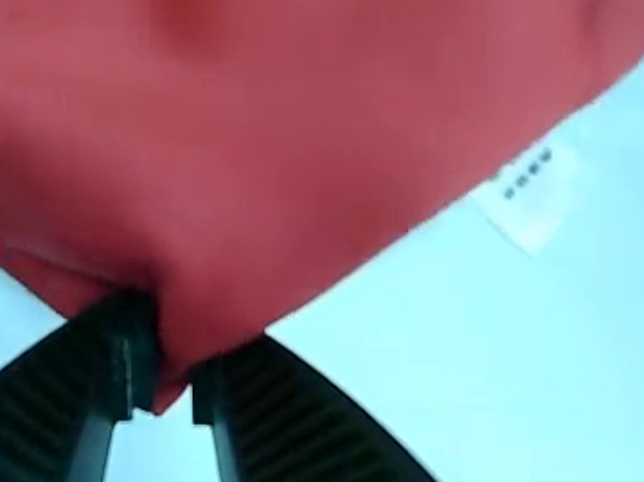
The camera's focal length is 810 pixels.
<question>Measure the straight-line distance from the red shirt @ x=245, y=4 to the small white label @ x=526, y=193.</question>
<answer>The distance is about 6.3 cm.</answer>
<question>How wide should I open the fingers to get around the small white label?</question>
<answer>Something like 1.9 cm.</answer>
